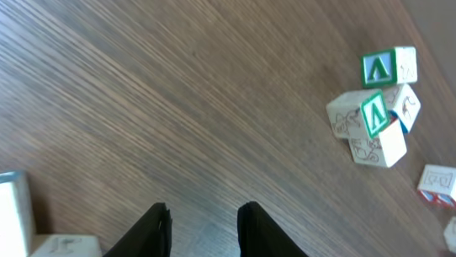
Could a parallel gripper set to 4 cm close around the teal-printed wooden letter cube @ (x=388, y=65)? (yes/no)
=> Yes.
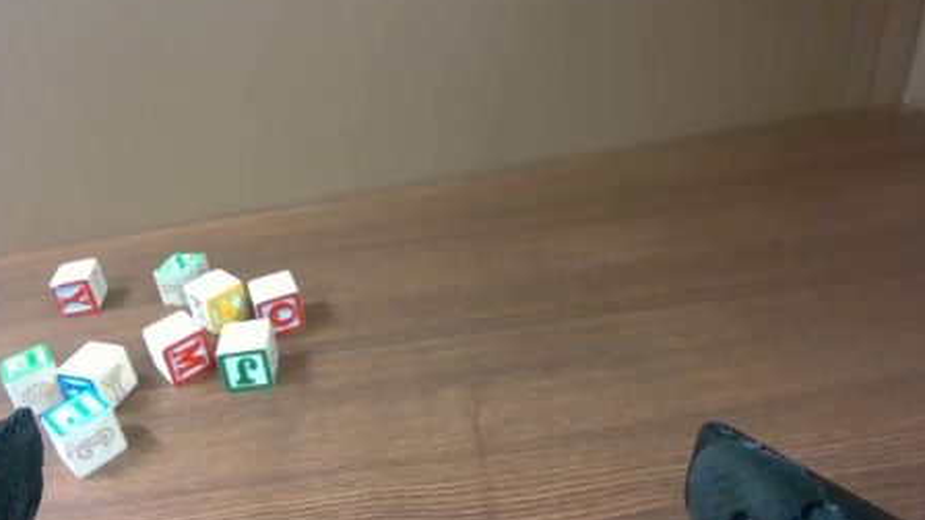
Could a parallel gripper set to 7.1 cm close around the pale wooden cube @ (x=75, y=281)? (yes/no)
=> Yes.
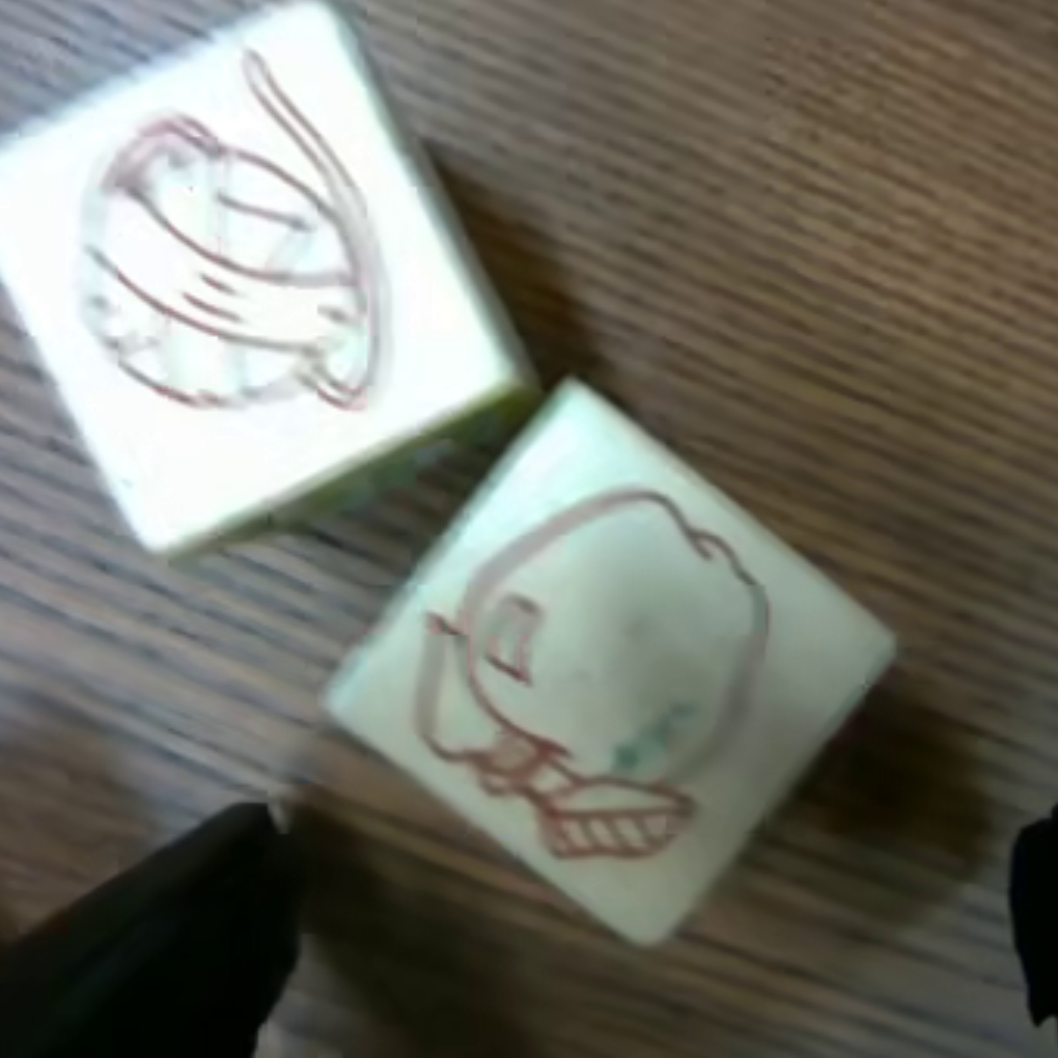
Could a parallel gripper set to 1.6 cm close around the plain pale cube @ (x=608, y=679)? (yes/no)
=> No.
